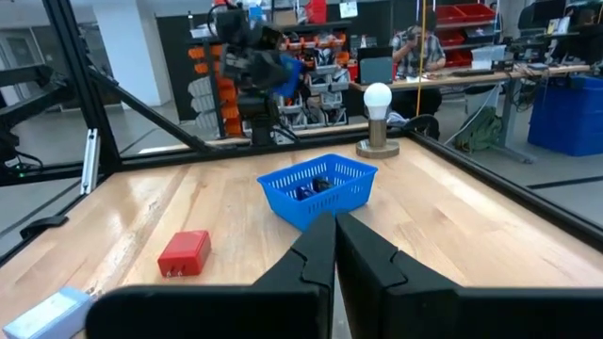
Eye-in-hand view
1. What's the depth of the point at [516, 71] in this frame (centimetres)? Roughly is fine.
227
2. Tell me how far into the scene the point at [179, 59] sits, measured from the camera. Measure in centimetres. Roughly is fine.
359
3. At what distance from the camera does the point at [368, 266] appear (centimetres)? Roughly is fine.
7
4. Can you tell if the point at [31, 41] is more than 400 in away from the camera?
no
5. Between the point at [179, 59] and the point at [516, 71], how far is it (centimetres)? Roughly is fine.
338
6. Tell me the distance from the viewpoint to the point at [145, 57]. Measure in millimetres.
4274
